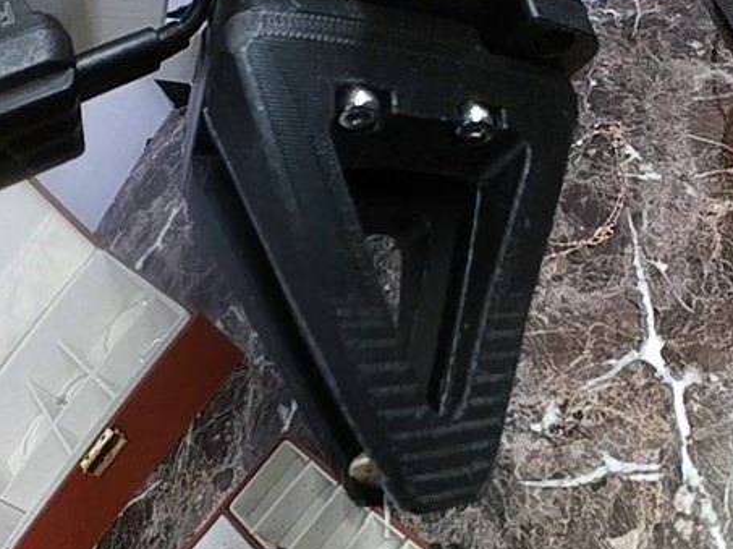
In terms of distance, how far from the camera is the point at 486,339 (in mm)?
87

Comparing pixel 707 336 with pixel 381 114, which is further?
pixel 707 336

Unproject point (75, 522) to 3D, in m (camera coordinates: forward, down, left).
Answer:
(0.319, 0.171, 0.199)

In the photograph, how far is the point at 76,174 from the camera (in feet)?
2.129

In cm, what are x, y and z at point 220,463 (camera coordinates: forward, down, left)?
(34.3, 12.5, 9.5)

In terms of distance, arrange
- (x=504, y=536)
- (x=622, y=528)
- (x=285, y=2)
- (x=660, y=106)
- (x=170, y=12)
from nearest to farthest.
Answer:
(x=285, y=2) < (x=170, y=12) < (x=622, y=528) < (x=504, y=536) < (x=660, y=106)

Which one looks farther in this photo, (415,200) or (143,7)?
(415,200)

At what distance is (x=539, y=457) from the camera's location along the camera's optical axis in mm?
266

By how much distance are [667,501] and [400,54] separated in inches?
9.54

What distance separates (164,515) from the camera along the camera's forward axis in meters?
0.334

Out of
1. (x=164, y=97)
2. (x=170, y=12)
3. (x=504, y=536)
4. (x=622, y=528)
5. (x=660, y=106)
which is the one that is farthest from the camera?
(x=164, y=97)

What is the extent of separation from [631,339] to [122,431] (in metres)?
0.319

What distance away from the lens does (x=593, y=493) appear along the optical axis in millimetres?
243

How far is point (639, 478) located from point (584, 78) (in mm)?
335

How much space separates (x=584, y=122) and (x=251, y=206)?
38.2 cm

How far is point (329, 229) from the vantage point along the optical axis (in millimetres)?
79

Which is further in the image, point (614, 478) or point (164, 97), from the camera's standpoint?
point (164, 97)

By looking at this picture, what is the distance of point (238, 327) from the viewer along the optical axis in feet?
1.363

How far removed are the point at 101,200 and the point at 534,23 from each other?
71.2cm

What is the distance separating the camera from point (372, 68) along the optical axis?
81mm

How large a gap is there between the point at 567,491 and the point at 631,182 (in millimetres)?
212

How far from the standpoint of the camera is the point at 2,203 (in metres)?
0.416

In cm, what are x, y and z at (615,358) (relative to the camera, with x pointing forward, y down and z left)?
(28.0, 4.6, -13.6)
